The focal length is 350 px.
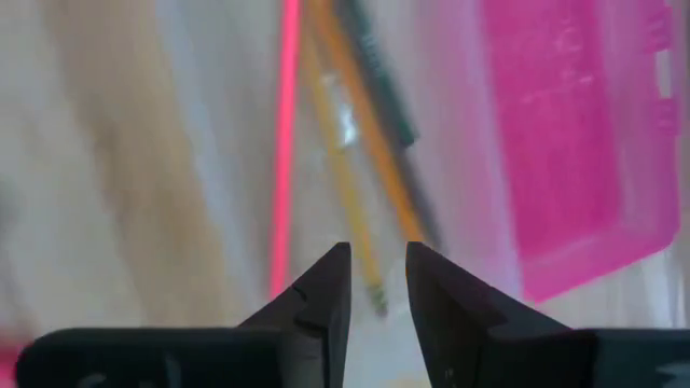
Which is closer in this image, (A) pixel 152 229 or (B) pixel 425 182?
(A) pixel 152 229

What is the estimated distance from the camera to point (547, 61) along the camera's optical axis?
218 mm

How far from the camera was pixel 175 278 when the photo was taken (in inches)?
6.70

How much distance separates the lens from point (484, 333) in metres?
0.058

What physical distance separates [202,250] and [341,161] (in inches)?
3.27

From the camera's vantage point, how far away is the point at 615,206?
23.9cm

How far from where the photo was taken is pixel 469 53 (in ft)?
0.588

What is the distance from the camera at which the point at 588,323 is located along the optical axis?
251 mm

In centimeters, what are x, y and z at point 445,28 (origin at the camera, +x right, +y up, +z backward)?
(5.2, 8.8, -18.4)

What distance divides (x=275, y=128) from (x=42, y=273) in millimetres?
122

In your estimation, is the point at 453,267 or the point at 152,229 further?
the point at 152,229

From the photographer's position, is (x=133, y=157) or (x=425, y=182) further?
(x=425, y=182)

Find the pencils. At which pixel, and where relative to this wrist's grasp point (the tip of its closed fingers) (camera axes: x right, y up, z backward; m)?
(346, 183), offset (-0.010, 0.025, -0.079)

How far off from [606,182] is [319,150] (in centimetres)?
20.0

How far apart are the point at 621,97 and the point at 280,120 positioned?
220 millimetres

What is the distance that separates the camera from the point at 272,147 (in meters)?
0.177

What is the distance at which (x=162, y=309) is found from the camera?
17.0 centimetres

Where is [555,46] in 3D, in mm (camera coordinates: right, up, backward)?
(132, 93, -219)
